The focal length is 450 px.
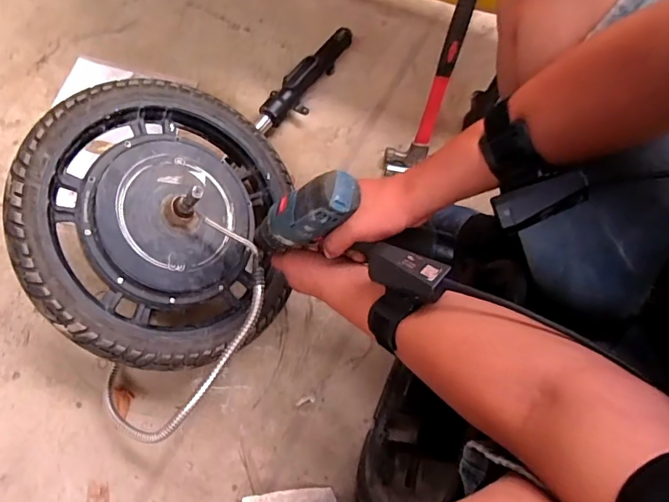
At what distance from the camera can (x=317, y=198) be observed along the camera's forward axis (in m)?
0.43

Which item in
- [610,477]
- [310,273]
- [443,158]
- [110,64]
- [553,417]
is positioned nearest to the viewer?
[610,477]

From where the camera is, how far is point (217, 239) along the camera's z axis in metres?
0.58

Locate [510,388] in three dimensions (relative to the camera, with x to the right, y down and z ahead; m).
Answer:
(0.115, 0.094, 0.323)

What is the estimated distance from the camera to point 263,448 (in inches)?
23.55

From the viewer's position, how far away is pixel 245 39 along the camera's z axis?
2.854ft

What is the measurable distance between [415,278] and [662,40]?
0.736ft

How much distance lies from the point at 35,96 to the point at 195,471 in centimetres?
70.8

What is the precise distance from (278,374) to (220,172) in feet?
0.97

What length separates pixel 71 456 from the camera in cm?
55.2

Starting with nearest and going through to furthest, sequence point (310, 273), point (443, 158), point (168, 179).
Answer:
1. point (443, 158)
2. point (310, 273)
3. point (168, 179)

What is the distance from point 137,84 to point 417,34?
1.927 ft

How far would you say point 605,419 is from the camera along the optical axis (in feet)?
0.86

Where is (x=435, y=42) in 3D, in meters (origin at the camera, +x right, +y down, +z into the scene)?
(0.180, -0.395, 0.936)

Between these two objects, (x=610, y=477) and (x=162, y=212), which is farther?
(x=162, y=212)

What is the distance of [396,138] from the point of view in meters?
0.83

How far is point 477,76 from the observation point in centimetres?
96.2

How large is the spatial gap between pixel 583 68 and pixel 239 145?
0.43 m

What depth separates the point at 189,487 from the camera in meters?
0.56

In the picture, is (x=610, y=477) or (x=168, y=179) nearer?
(x=610, y=477)

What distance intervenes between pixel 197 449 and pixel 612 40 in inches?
23.80

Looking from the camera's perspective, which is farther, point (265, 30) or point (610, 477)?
point (265, 30)

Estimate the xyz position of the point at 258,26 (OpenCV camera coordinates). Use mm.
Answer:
(-155, -432, 890)
